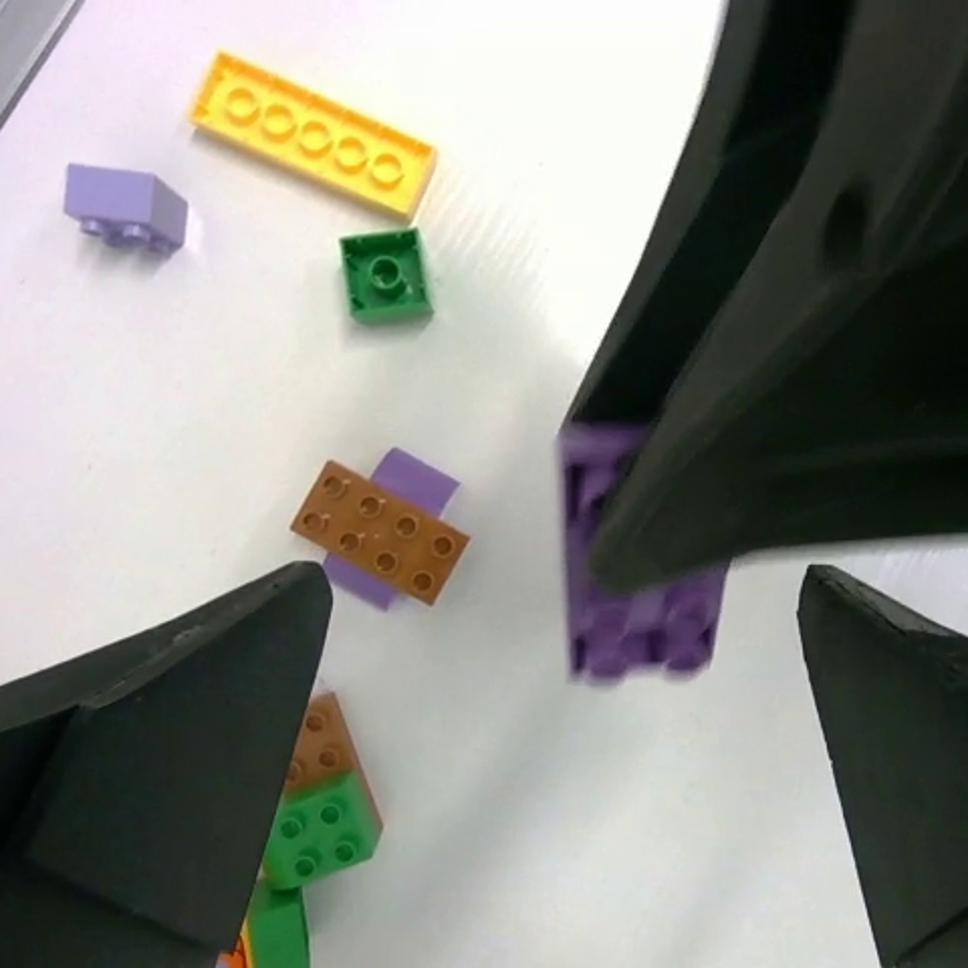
Robot self-check: advance 4.3 centimetres in gripper direction; still short of the brown plastic brick seen at [349, 515]? Answer in JSON.
Answer: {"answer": true}
Report fingertip-to-green square plastic brick seen at [386, 273] range. Give it in centimetres. Answer in JSON.
Answer: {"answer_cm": 21.9}
Along the tool's pointing axis, how far past the tip is the purple plastic brick seen at [126, 206] in centimetres? Answer in JSON.
Answer: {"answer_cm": 18.8}
Sideways distance, fingertips to the green lego seen at [277, 916] in centimetres? Answer in JSON. Positive means right.
Answer: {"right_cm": -11.5}
